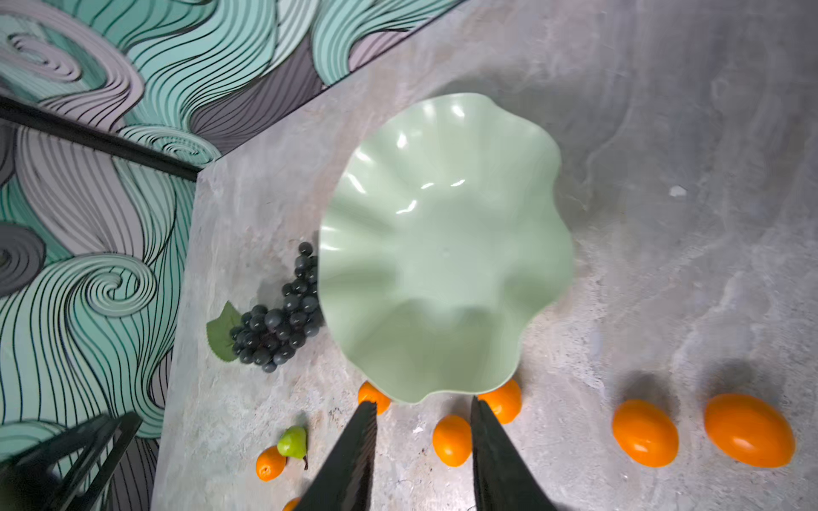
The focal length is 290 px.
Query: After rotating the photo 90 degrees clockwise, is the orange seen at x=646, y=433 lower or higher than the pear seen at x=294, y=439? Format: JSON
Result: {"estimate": "lower"}
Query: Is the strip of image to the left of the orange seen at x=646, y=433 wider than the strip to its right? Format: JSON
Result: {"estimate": "yes"}
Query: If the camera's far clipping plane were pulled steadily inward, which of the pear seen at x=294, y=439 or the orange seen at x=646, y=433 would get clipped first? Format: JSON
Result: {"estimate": "the pear"}
